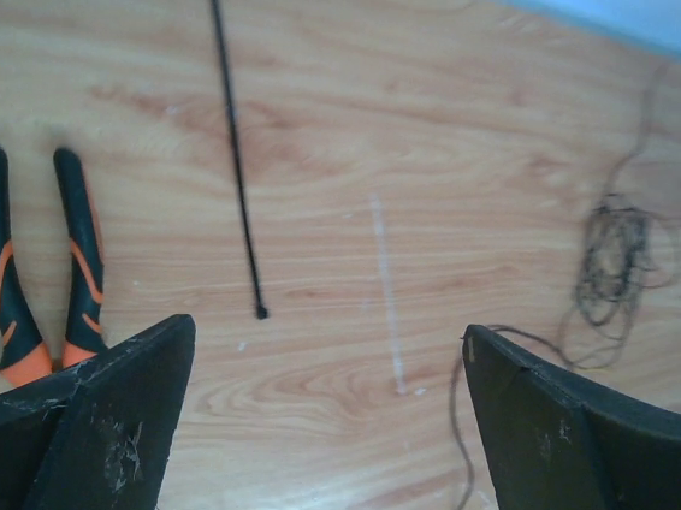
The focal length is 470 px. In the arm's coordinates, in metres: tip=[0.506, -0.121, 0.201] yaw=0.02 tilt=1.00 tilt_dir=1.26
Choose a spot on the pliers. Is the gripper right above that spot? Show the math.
Pliers: at (25, 360)
Going straight down, the gripper lands at: (204, 306)
Gap right in the image ≈ -0.099 m
Gap up in the image ≈ -0.028 m
Image right, in the arm's axes = (cos(yaw), sin(yaw)) = (cos(0.02), sin(0.02)) = (1.000, 0.020)
Image up, in the arm's axes = (-sin(yaw), cos(yaw)) = (-0.020, 1.000)
Move = gap right × image right + gap up × image up = -0.099 × (1.000, 0.020) + (-0.028) × (-0.020, 1.000) = (-0.098, -0.030) m
Goal = tip + move = (0.506, -0.121) + (-0.098, -0.030) = (0.408, -0.151) m
Distance to move = √((-0.098)² + (-0.030)²) = 0.102 m
Lined up (within 0.02 m)? 0.102 ≥ 0.02, so no
